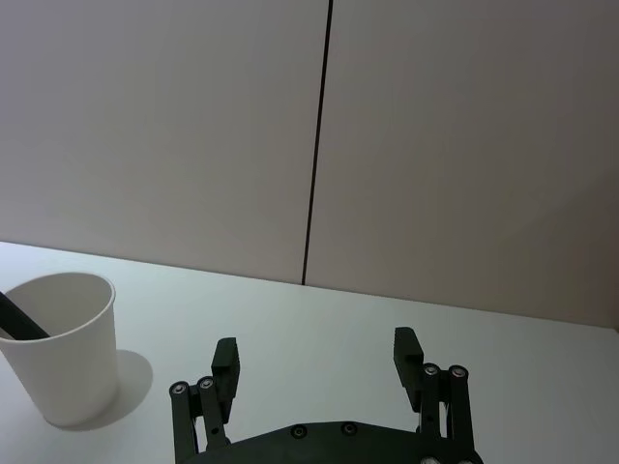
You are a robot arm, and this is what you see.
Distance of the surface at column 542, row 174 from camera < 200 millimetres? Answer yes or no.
No
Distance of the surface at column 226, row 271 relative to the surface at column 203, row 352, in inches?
Approx. 5.8 inches
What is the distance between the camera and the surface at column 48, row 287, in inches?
Approx. 12.7 inches
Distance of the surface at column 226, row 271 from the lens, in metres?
Approx. 0.543 metres
